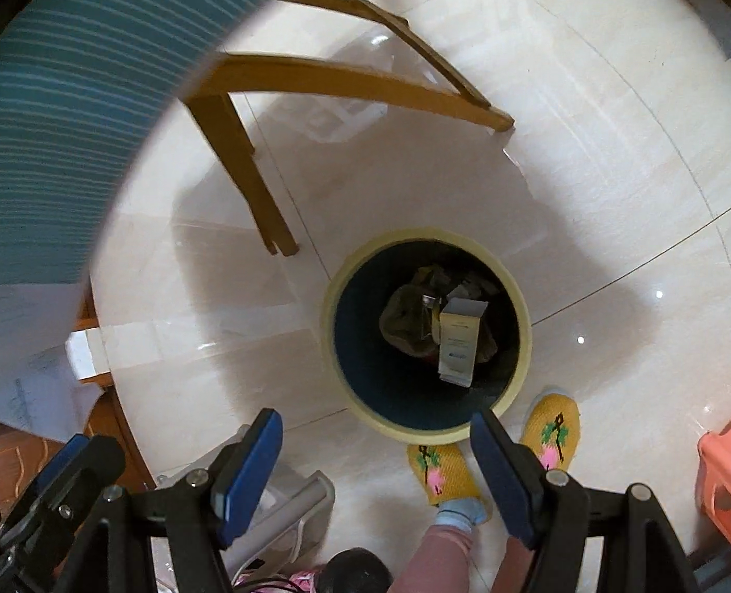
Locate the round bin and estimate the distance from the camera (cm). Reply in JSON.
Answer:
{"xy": [331, 329], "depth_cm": 37.3}

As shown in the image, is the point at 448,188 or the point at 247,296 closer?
the point at 448,188

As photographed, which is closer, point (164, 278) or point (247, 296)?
point (247, 296)

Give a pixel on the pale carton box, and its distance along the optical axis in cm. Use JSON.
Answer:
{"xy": [457, 343], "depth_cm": 39.5}

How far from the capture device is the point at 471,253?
0.982 ft

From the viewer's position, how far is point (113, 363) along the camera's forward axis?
1287mm

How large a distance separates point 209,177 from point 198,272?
288 millimetres

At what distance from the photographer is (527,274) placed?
0.486 metres

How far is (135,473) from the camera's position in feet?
3.931

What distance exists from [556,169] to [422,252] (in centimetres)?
30.7

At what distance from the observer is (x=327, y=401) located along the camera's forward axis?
26.72 inches

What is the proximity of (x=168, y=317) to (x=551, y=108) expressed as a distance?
3.962ft

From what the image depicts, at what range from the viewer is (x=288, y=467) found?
744mm

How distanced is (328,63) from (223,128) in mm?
118

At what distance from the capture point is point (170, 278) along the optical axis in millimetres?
937

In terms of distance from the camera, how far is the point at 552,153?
0.450 m

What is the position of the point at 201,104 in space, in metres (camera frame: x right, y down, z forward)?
(-0.145, -0.175, 0.220)

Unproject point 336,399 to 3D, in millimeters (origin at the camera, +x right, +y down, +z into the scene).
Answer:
(-64, 223, 667)

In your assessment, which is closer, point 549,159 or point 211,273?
point 549,159
